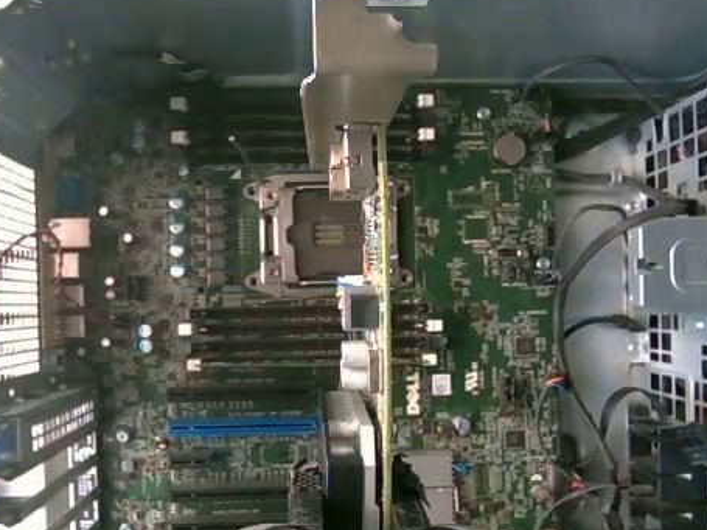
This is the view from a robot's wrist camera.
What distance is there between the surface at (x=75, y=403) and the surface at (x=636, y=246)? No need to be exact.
About 307 millimeters.
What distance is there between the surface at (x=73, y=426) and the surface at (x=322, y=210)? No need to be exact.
About 189 millimeters.
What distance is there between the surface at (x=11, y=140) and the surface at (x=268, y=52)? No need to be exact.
About 140 millimeters.
